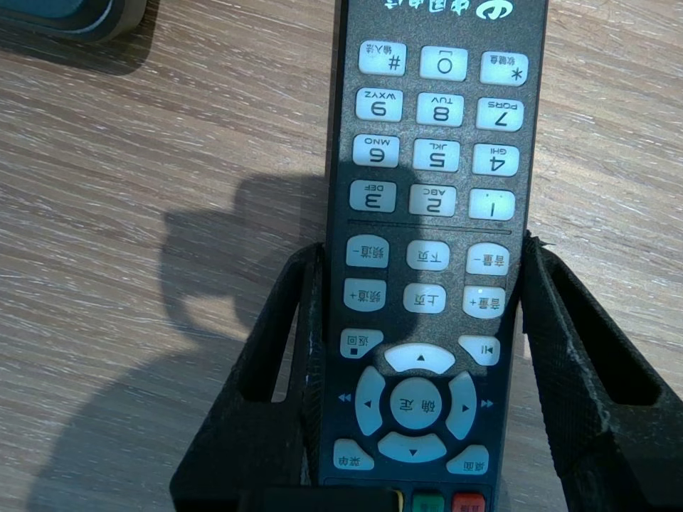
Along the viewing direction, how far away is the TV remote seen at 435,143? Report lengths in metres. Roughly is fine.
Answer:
about 0.11 metres
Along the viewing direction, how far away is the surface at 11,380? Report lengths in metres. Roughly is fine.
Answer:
about 0.14 metres
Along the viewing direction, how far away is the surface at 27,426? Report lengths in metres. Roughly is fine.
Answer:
about 0.14 metres
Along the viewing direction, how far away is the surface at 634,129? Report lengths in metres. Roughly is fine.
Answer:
about 0.13 metres
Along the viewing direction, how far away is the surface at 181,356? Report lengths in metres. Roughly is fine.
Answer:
about 0.13 metres
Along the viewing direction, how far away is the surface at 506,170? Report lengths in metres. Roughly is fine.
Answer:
about 0.11 metres
